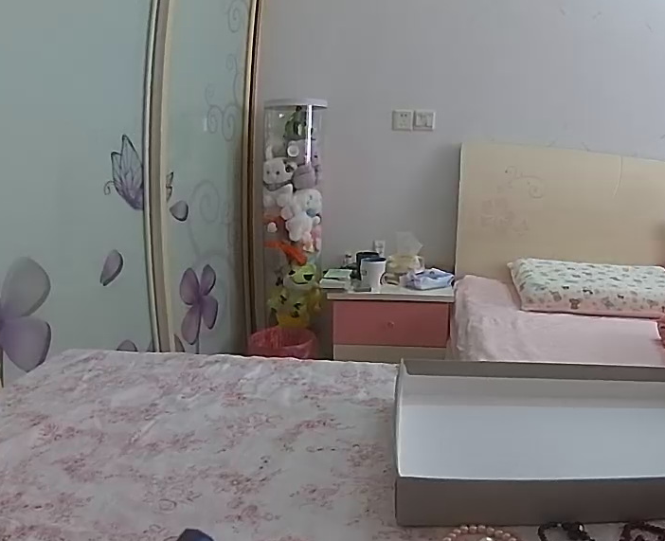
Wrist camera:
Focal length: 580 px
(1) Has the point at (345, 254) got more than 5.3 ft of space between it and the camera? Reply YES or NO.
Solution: YES
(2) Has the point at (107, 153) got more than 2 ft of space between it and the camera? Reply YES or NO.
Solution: YES
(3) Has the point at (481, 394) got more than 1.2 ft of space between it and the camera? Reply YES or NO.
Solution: YES
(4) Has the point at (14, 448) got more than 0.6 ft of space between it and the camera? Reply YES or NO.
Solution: YES
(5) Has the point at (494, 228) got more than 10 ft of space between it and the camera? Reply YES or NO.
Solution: NO
